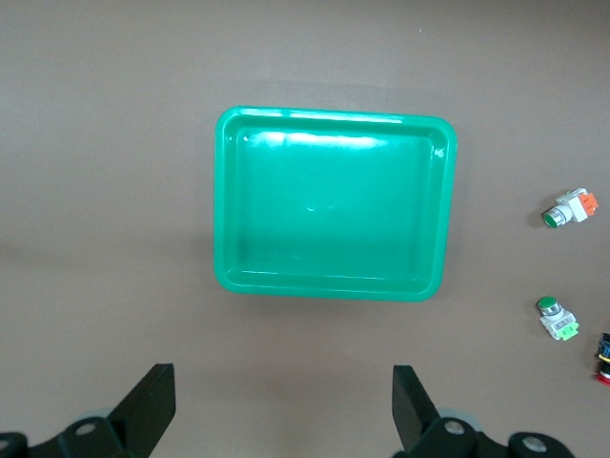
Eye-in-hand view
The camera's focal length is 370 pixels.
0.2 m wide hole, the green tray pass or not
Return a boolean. False
